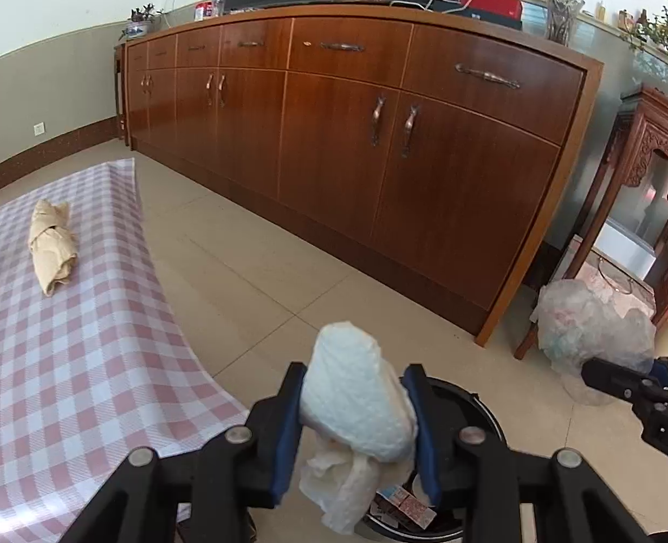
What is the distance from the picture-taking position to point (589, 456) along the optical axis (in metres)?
0.552

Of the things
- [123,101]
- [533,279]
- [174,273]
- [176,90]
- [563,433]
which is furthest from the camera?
[123,101]

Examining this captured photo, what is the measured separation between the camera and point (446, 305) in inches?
34.71

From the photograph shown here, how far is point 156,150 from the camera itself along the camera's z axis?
5.294 ft

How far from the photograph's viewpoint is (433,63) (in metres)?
0.604

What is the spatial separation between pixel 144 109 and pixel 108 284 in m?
1.848

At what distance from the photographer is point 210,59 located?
40.53 inches

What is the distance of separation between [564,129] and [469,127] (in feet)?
0.682

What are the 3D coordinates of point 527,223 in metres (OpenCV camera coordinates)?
(0.421, -0.111, 0.633)

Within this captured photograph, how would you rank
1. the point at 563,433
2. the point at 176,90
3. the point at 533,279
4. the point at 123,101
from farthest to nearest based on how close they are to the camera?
the point at 123,101 → the point at 176,90 → the point at 533,279 → the point at 563,433

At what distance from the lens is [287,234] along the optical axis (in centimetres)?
117.0

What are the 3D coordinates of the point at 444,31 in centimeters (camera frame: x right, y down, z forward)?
(22.7, -52.5, 54.9)

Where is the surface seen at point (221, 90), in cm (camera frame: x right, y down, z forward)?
(-43.0, -68.1, 106.5)

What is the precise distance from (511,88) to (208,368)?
89.3 centimetres

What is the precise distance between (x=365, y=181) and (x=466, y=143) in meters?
0.301

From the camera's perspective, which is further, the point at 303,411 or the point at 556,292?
the point at 556,292

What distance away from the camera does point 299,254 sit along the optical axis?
42.54 inches

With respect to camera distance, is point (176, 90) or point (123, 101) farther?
point (123, 101)

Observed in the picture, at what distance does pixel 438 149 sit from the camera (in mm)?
698

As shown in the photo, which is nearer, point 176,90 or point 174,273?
point 174,273

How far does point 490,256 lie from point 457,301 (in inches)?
6.84

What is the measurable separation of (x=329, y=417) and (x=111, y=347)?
7.06 inches

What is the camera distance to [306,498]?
49.5cm
